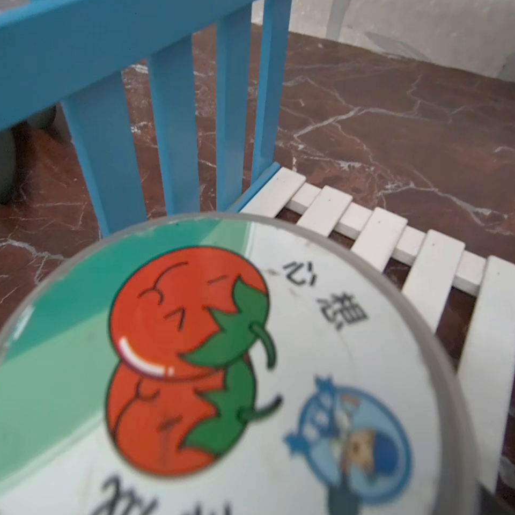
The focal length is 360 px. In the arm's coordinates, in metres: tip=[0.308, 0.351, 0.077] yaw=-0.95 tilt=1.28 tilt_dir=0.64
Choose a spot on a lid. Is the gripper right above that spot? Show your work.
Lid: pixel (120, 422)
Going straight down, the gripper lands at: (216, 432)
Offset right in the picture ≈ -0.012 m
Offset up in the picture ≈ -0.013 m, ignoring height (the point only appears above the landing spot because of the viewpoint)
Picture right, in the arm's axes = (cos(yaw), sin(yaw)) = (cos(-0.95), sin(-0.95)) = (0.582, -0.813)
Picture up, in the arm's axes = (-sin(yaw), cos(yaw)) = (0.813, 0.582)
Move = offset right × picture right + offset up × picture up = -0.012 × (0.582, -0.813) + (-0.013) × (0.813, 0.582) = (-0.018, 0.002) m
New position = tip + move = (0.308, 0.351) + (-0.018, 0.002) = (0.290, 0.353) m
Length of the move = √((-0.018)² + 0.002²) = 0.018 m
Lined up (within 0.02 m)? 0.018 < 0.02, so yes
